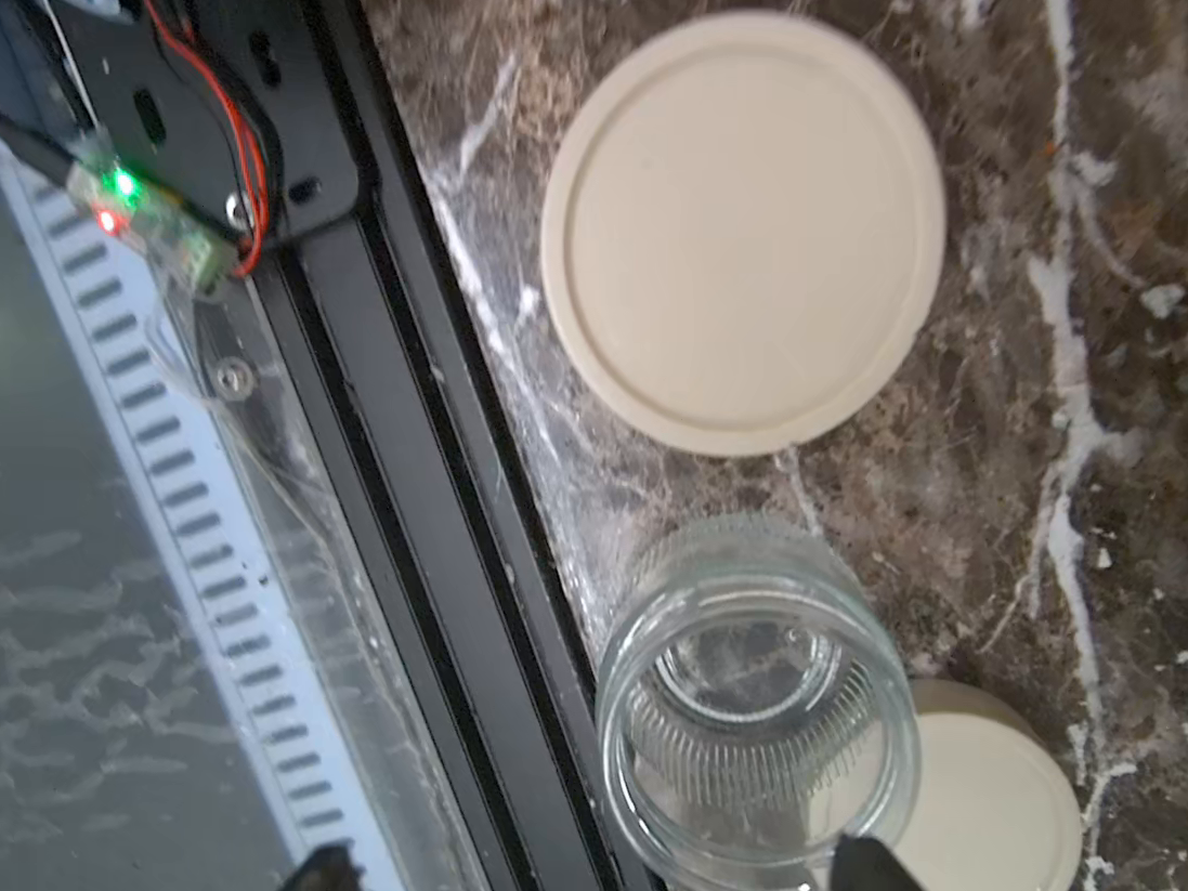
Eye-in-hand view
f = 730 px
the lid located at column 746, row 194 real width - 8 cm
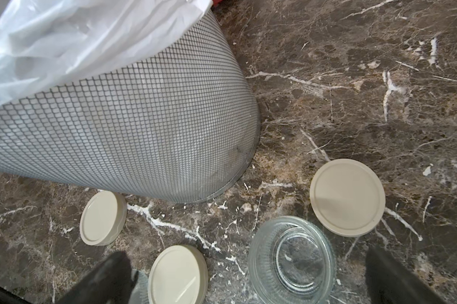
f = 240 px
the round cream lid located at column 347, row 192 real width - 8 cm
